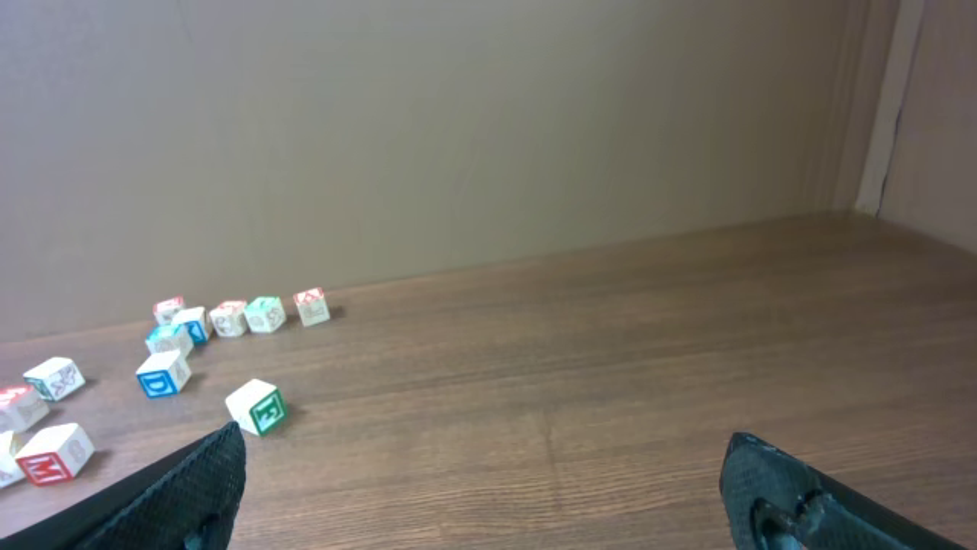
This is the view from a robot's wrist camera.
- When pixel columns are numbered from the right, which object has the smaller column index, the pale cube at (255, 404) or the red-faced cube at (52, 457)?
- the pale cube
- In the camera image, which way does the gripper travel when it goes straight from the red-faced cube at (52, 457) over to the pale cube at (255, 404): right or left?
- right
